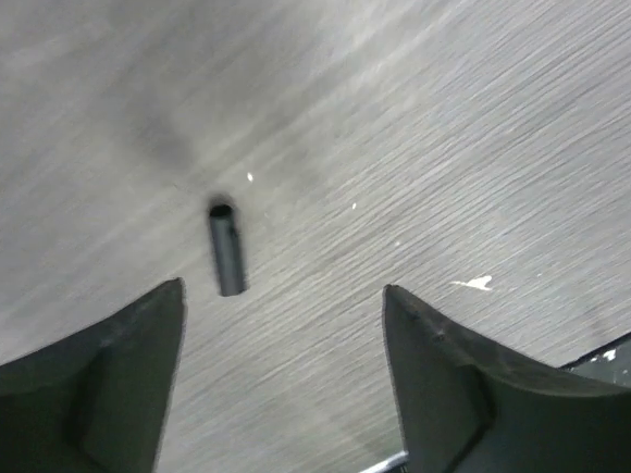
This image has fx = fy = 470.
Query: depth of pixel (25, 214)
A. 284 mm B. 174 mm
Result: B.
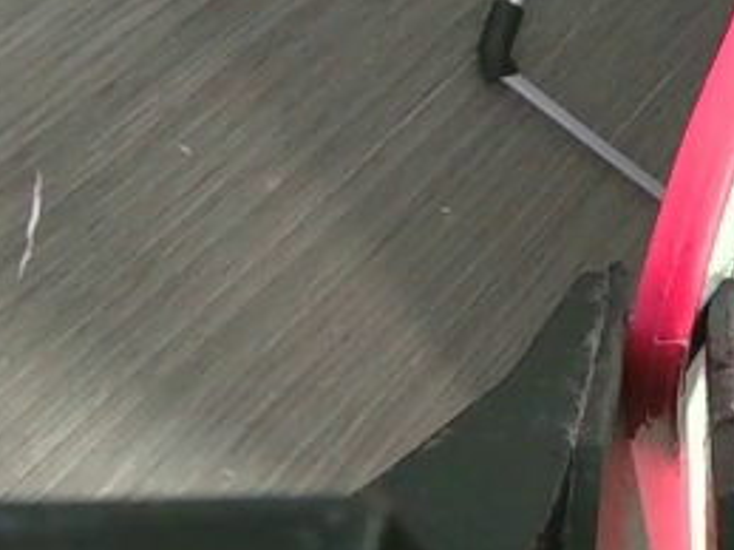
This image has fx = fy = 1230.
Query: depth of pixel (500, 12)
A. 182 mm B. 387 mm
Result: B.
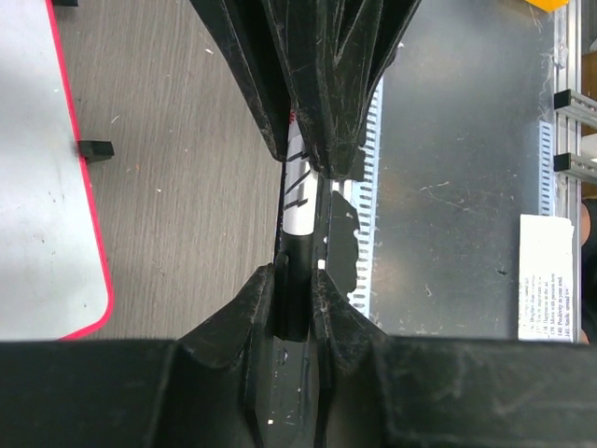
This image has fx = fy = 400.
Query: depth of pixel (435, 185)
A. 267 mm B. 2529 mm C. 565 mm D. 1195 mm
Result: C.
